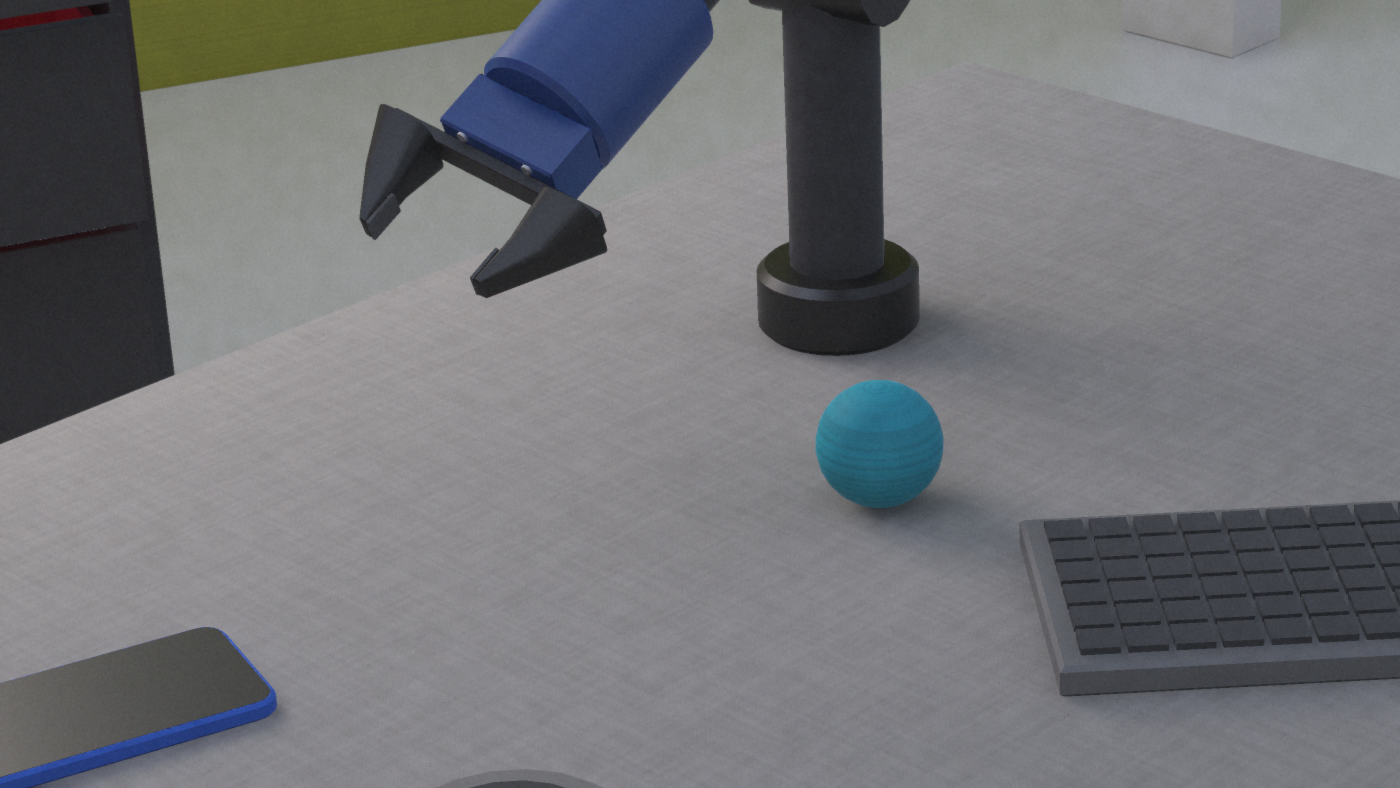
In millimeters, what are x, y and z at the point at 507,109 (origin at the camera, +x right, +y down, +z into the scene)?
(-79, -116, 1323)

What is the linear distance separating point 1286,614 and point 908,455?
0.622 feet

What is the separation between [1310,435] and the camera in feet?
4.88

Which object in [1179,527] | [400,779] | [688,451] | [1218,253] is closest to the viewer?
[400,779]

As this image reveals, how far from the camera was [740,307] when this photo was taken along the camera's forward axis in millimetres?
1647

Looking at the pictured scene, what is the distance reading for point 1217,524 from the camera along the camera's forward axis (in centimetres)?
137.4

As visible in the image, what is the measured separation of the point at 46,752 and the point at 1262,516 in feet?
1.70

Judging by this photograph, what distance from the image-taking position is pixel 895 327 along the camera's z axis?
1.59 m

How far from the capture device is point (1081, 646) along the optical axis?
1.28 m

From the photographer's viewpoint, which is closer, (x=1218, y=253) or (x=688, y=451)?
(x=688, y=451)

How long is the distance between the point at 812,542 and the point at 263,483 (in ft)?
0.86

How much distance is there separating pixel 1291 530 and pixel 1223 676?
0.364 feet

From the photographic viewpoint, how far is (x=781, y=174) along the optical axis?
1813 millimetres

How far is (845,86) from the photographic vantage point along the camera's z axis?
1.54m

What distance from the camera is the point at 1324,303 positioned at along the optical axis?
162.1 centimetres

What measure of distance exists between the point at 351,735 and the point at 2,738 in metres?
0.14

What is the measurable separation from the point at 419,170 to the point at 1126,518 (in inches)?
13.27

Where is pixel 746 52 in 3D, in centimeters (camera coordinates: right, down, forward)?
(5.9, -43.7, 413.6)

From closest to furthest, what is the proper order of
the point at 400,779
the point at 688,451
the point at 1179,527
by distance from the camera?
the point at 400,779 → the point at 1179,527 → the point at 688,451

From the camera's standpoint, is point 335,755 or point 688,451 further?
point 688,451

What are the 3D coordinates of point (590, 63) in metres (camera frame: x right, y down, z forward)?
(-0.044, -0.134, 1.311)

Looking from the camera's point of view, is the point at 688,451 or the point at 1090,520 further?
the point at 688,451

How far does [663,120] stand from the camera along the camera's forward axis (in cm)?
392.1
